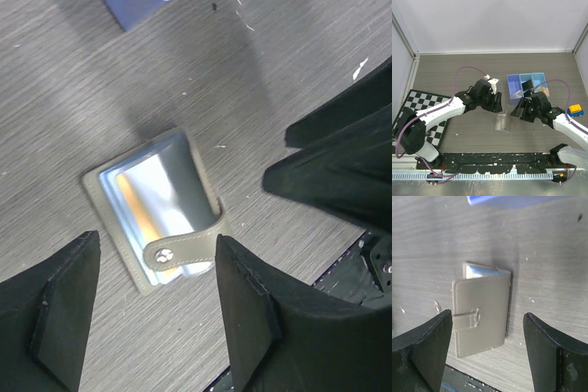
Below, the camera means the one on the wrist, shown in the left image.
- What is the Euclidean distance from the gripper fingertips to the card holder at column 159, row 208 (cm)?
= 10.8
